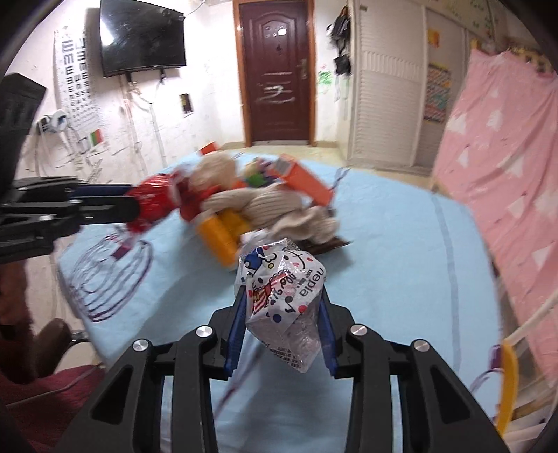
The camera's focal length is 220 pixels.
In camera coordinates, the yellow cup near column 218, row 237 has a depth of 18 centimeters.
The actual distance between the yellow cup near column 218, row 237 and the spotted wrapper near column 282, row 290 is close to 10 centimeters.
The camera sees the spotted wrapper near column 282, row 290 at a depth of 10 centimeters.
The segment joining the point at column 220, row 191 and the point at column 318, row 377 has a length of 18 centimeters.
From the lens, the point at column 220, row 191 is about 20 centimeters away.
Of the point at column 333, row 127 and the point at column 279, row 407, the one in front from the camera's view is the point at column 279, row 407.
Of the point at column 251, row 79 and the point at column 318, row 377, the shallower in depth is the point at column 318, row 377.
The segment joining the point at column 279, row 407 and the point at column 251, row 79 has a length of 276 centimeters.
